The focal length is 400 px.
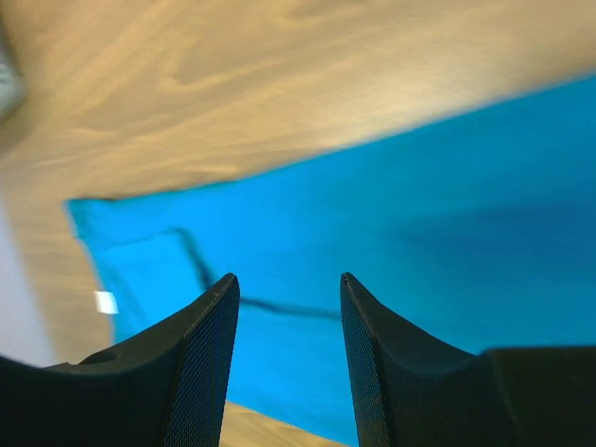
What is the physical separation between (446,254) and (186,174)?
0.654 ft

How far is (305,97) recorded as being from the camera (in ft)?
0.700

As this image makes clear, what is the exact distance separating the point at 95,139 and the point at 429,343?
38.3 cm

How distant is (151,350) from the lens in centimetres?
8.1

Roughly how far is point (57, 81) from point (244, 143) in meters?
0.269

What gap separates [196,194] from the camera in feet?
0.942

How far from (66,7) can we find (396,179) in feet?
1.109

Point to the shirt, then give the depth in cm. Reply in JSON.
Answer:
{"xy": [401, 218], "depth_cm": 19.5}

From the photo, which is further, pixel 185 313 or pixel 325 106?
pixel 325 106

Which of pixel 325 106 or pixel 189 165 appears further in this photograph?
pixel 189 165

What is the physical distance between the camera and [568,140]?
0.143 meters

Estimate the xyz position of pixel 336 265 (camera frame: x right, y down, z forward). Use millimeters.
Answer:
(22, 24, 226)

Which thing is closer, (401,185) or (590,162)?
(590,162)

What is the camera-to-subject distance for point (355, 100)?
7.69 inches

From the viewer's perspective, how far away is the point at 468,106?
6.42 inches

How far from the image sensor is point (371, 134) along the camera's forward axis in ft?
0.637

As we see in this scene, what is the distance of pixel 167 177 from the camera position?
0.317 metres

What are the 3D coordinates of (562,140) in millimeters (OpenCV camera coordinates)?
(98, -31, 144)
